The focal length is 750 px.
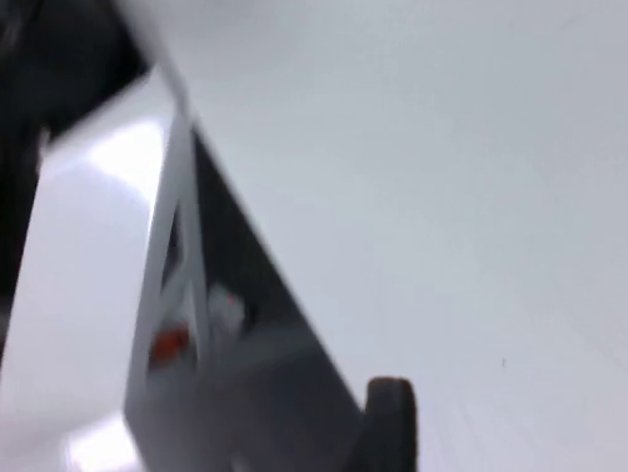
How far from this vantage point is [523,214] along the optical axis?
0.415 metres

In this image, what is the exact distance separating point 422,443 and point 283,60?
249mm

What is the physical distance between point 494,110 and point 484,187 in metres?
0.045

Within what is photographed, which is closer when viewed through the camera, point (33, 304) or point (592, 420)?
point (592, 420)

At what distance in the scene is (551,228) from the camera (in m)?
0.408

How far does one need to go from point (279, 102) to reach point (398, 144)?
0.278 ft

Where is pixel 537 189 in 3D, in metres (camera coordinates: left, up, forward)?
(-0.123, 0.026, 0.415)

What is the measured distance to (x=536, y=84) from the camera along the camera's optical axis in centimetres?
42.5

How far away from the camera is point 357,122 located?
459 mm

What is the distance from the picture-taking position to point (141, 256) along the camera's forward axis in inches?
19.98

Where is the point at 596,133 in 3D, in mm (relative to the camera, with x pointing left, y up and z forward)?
(-153, 56, 409)

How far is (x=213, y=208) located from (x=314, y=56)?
14.4 centimetres

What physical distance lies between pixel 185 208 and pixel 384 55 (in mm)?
179

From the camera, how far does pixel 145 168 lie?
1.675 ft

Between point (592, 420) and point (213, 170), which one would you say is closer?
point (592, 420)

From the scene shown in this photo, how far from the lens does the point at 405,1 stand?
0.462 metres

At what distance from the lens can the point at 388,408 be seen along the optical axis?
102 millimetres

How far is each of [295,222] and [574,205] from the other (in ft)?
0.527

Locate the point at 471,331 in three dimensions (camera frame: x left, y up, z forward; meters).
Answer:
(-0.086, -0.052, 0.413)

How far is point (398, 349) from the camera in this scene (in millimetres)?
424
